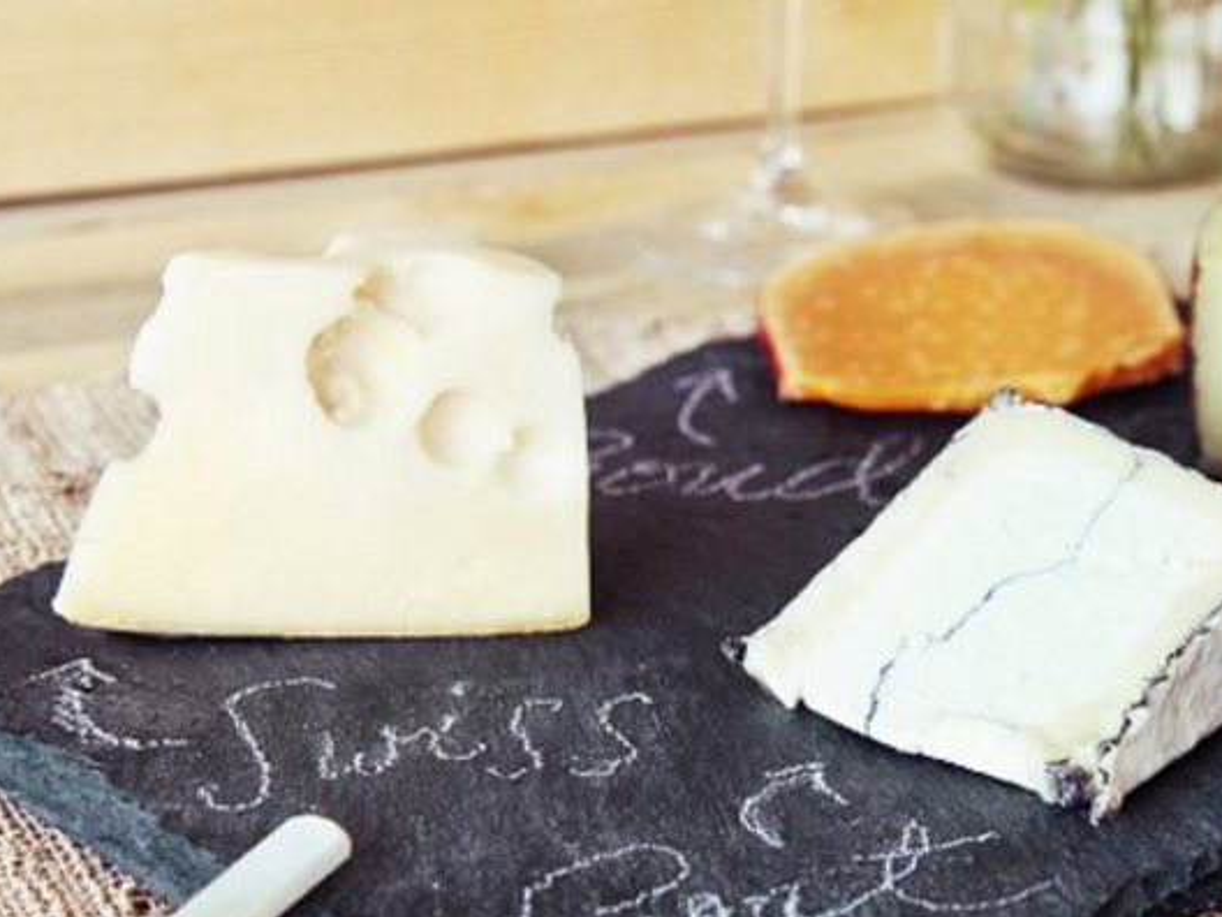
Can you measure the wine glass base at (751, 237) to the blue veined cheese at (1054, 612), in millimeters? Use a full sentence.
The estimated distance from the blue veined cheese at (1054, 612) to the wine glass base at (751, 237) is 329 mm.
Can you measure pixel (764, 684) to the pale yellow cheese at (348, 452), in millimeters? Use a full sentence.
The estimated distance from the pale yellow cheese at (348, 452) to pixel (764, 684) is 92 mm.
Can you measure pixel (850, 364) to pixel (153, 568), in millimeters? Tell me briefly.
The estimated distance from pixel (153, 568) to pixel (850, 364) is 205 mm.
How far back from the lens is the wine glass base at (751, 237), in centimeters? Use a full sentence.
The wine glass base at (751, 237) lies at roughly 103.5 cm from the camera.
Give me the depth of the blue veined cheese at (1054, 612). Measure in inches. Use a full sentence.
In camera coordinates, the blue veined cheese at (1054, 612) has a depth of 28.6 in.
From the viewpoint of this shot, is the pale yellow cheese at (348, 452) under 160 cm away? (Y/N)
Y.
